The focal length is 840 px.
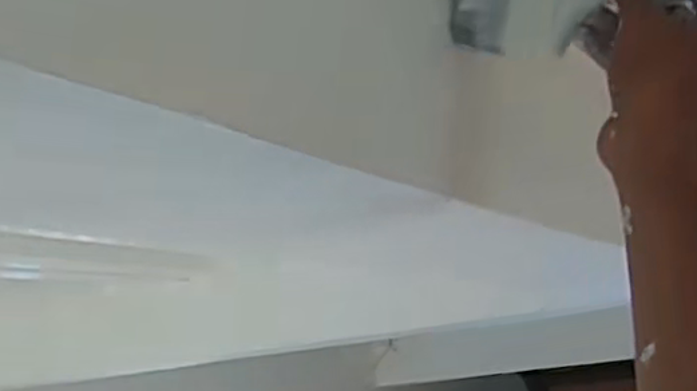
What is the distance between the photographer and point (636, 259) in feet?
1.38

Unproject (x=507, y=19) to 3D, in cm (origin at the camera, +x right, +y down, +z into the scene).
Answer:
(10.3, -11.4, 53.7)

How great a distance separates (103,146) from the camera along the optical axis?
1.68 metres

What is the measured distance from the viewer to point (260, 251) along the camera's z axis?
1.76m

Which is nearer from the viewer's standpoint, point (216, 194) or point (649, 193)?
point (649, 193)

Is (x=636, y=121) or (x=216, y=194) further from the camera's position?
(x=216, y=194)

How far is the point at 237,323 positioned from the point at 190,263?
16.0cm

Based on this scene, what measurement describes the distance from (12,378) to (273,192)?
2.981 feet

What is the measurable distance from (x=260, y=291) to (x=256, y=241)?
4.09 inches

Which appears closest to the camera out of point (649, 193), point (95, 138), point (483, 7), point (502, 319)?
point (649, 193)

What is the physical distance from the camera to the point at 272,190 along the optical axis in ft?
5.77

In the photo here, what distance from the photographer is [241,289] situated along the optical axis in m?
1.78

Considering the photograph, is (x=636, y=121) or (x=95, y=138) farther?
(x=95, y=138)

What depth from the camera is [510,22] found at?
0.54m

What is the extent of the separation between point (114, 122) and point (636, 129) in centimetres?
138.4

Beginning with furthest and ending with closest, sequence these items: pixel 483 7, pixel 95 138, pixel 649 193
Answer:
pixel 95 138 → pixel 483 7 → pixel 649 193

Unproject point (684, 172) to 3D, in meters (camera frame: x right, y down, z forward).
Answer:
(0.169, -0.012, 0.410)

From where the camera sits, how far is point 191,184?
1741 millimetres

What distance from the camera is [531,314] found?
1430 mm

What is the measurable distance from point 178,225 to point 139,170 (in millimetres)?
138

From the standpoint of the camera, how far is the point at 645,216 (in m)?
0.42

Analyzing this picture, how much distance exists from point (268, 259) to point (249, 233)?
0.07 meters

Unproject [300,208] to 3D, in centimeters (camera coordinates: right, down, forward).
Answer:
(-9.7, 2.6, 172.9)
